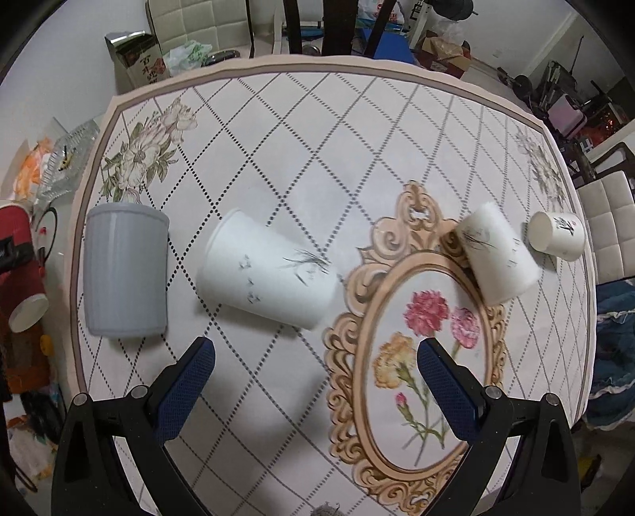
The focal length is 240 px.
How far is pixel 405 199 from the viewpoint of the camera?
23.2 centimetres

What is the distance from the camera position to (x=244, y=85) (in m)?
0.248

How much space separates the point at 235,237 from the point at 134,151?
0.239 meters

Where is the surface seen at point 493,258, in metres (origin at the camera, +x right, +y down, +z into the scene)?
(0.160, -0.010, 0.178)

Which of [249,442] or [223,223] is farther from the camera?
[249,442]

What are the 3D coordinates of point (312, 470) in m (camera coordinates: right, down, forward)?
(-0.003, 0.201, 0.185)

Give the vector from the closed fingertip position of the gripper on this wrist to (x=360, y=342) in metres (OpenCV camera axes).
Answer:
(0.039, 0.027, 0.079)

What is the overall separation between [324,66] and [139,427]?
1.325 feet

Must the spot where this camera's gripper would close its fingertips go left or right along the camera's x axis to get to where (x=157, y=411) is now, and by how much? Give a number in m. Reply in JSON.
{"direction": "left", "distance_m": 0.052}

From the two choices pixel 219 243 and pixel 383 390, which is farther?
pixel 383 390

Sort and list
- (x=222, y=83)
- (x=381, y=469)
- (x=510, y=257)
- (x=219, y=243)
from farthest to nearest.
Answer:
(x=222, y=83)
(x=381, y=469)
(x=510, y=257)
(x=219, y=243)

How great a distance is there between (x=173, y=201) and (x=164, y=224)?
5.6 cm

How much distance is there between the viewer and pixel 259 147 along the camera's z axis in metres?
0.232

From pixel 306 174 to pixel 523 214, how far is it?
303 mm

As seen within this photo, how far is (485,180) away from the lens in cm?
24.8

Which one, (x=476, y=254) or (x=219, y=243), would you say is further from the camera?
(x=476, y=254)

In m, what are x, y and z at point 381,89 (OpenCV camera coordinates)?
(0.090, -0.246, 0.259)

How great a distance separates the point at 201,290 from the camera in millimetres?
153

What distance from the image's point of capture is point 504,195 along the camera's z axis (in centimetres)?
24.7

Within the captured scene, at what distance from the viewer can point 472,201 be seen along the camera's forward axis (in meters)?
0.240

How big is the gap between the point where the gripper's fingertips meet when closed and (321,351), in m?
0.084

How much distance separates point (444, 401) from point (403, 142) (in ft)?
0.871

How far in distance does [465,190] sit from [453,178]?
2.1 cm

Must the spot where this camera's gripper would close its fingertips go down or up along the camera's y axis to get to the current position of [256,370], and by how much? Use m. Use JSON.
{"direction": "down", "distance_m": 0.052}

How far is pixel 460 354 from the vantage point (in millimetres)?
212

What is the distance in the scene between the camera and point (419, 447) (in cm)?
19.3

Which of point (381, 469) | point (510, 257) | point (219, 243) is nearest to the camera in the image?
point (219, 243)
